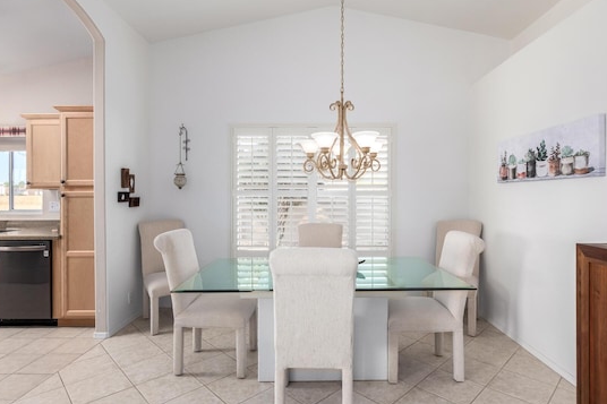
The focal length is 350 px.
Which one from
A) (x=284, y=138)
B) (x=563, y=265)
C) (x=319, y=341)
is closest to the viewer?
(x=319, y=341)

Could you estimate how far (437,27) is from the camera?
3949 mm

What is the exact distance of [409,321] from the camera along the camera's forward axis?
2381 millimetres

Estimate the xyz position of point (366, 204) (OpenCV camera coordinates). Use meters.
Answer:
(0.73, 0.02, 4.02)

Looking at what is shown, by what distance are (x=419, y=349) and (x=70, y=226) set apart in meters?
3.40

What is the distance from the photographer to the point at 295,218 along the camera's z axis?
159 inches

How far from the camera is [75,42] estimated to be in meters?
3.69

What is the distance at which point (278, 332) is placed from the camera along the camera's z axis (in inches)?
74.8

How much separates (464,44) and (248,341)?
391 centimetres

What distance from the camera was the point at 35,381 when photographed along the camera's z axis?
2.51 meters

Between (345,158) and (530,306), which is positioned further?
(345,158)

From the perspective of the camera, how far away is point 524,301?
9.58 ft

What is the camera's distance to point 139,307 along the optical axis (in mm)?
3898

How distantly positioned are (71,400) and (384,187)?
10.8 feet

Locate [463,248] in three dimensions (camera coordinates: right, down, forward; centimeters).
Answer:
(118, 34, 253)

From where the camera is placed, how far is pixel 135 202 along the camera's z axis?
12.1 ft

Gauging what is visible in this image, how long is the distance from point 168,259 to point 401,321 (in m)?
1.69

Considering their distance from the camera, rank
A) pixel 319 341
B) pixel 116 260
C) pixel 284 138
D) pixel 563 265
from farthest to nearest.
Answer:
pixel 284 138
pixel 116 260
pixel 563 265
pixel 319 341

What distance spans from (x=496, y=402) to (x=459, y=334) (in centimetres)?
43

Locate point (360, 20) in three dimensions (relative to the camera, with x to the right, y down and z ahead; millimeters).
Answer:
(666, -2098, 3980)

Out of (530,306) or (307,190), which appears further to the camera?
(307,190)

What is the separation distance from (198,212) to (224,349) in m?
1.68

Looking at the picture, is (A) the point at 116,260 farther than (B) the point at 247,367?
Yes
